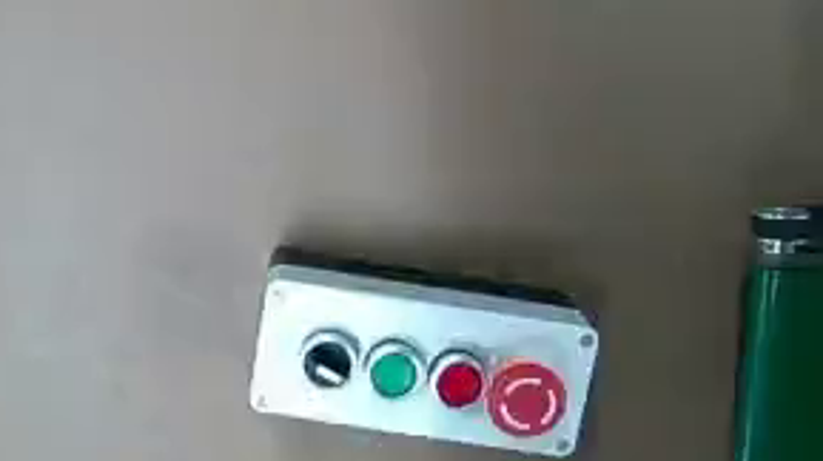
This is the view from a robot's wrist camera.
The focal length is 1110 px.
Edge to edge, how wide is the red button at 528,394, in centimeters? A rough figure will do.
Close to 4 centimeters.

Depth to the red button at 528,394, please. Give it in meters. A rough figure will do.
Roughly 0.54 meters.

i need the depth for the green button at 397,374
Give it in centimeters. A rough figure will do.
55 centimeters or so.

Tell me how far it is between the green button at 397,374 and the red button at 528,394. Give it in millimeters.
Approximately 65 millimeters.

